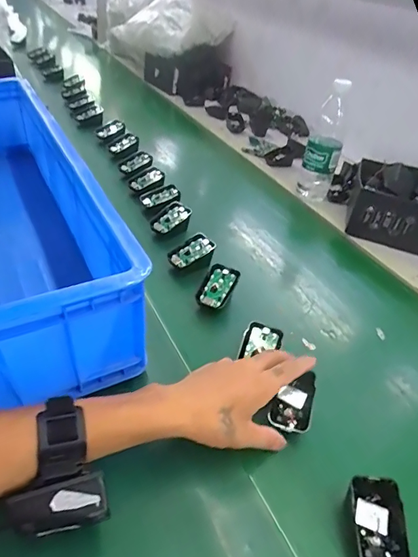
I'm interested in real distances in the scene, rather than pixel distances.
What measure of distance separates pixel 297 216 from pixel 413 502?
582 mm

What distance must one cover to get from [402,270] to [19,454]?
633mm

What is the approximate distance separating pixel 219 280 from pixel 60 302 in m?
0.281

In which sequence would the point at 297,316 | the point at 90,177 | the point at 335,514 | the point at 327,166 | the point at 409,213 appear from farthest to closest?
1. the point at 327,166
2. the point at 409,213
3. the point at 297,316
4. the point at 90,177
5. the point at 335,514

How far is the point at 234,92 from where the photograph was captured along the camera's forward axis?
1.491 meters

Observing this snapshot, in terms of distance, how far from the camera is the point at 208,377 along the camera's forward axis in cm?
40.4

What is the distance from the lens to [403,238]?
0.759m

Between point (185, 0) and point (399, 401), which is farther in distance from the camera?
point (185, 0)

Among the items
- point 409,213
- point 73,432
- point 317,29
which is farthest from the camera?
point 317,29

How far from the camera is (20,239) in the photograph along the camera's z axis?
2.176 feet

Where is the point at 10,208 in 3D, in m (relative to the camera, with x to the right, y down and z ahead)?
(-0.306, -0.109, 0.660)

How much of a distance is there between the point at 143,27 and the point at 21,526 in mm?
1667

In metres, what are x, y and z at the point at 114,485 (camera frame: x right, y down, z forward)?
(-0.078, 0.171, 0.356)

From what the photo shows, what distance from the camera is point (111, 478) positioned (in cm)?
35.7

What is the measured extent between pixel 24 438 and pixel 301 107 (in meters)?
1.359

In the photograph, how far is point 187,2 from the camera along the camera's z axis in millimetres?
1550

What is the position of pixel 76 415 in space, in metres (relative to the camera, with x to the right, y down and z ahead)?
(-0.104, 0.107, 0.337)

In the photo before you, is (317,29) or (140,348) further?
(317,29)

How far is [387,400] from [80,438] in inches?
19.90

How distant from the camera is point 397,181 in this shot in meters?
0.805

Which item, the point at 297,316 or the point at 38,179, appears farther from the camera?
the point at 38,179

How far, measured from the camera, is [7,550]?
325 millimetres

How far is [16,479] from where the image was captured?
0.317m
